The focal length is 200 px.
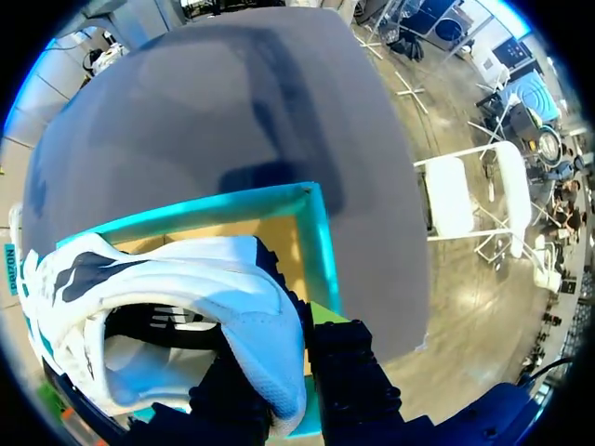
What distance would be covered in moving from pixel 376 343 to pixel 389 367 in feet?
4.30

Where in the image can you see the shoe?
(187, 288)

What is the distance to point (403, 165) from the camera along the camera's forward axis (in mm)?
310

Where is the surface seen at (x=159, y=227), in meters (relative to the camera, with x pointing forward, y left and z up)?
(0.187, 0.157, 0.001)

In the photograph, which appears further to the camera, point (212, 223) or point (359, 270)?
point (359, 270)

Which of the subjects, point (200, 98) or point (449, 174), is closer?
point (200, 98)

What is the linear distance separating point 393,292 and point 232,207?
0.972ft

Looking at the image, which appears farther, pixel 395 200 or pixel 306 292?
pixel 395 200

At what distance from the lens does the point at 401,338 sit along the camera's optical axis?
0.30m

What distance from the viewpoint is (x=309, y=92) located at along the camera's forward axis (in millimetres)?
295

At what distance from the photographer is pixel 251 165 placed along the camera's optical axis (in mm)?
282

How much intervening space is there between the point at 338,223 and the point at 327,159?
0.336 ft

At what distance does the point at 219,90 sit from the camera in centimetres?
27.9

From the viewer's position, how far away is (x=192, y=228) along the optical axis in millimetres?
252

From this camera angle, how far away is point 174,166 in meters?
0.27

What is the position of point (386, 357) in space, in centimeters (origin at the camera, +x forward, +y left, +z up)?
(30.0, -18.1, -26.0)

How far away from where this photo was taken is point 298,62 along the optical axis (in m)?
0.30

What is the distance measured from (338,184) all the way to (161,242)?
297 millimetres
